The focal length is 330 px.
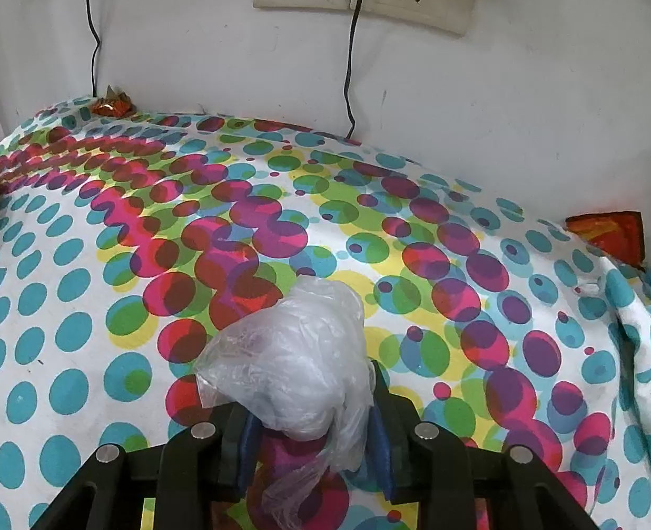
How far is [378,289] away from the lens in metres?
0.158

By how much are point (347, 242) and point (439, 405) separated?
9.8 centimetres

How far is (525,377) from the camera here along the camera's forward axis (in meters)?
0.128

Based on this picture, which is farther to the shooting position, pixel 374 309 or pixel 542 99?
pixel 542 99

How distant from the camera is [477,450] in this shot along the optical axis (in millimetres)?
68

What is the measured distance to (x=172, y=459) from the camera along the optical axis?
0.199ft

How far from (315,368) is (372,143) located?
0.703ft

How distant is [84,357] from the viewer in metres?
0.116

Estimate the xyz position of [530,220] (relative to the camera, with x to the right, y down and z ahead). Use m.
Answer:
(0.161, -0.037, 0.217)

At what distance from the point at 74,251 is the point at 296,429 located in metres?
0.176

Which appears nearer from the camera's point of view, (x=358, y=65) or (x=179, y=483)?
(x=179, y=483)

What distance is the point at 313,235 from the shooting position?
0.181 meters

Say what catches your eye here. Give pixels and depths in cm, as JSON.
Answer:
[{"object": "plastic bag", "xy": [293, 366], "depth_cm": 9.1}]

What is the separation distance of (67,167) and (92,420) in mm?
260

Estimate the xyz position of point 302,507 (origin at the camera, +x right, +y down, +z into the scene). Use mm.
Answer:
(-7, 83, 89)

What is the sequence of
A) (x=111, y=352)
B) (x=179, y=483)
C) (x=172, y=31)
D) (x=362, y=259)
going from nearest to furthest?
(x=179, y=483) → (x=111, y=352) → (x=362, y=259) → (x=172, y=31)

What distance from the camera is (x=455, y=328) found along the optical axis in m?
0.145

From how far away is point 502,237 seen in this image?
7.80 inches
